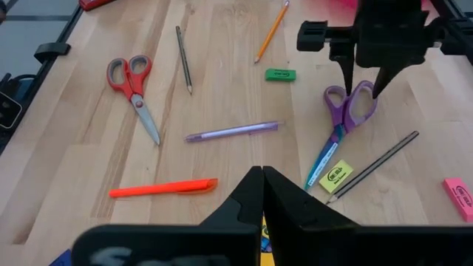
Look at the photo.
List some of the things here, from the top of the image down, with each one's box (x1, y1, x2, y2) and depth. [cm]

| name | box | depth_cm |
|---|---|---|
| red scissors | [107, 55, 160, 146] | 38.3 |
| green eraser | [265, 69, 296, 81] | 38.6 |
| purple scissors | [304, 81, 378, 191] | 33.8 |
| purple pen | [186, 121, 283, 143] | 33.8 |
| black pencil | [326, 131, 419, 205] | 29.0 |
| yellow eraser | [319, 160, 353, 193] | 30.3 |
| orange pen | [109, 178, 218, 198] | 29.3 |

